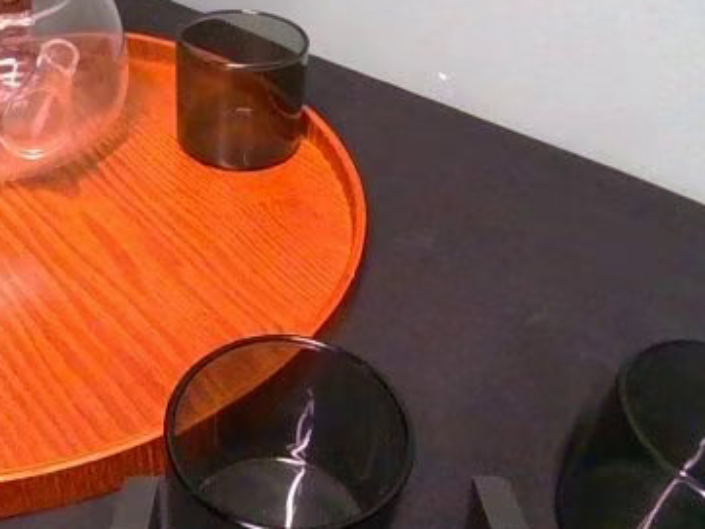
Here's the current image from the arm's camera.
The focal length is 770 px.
Of point (341, 308) and point (686, 10), which lies nearer to the camera?
(A) point (686, 10) (B) point (341, 308)
(B) point (341, 308)
Quick one: depth of point (203, 4)?
(A) 56.7 centimetres (B) 34.5 centimetres
(A) 56.7 centimetres
Which is further into the scene, point (668, 384) or point (36, 34)?
(A) point (668, 384) (B) point (36, 34)
(B) point (36, 34)
Distance of point (277, 356) from the lens?
(A) 23.6 centimetres (B) 44.4 centimetres
(A) 23.6 centimetres
Measure point (277, 356) to point (686, 10), straight line.
(A) 42.1 centimetres (B) 29.7 centimetres
(B) 29.7 centimetres
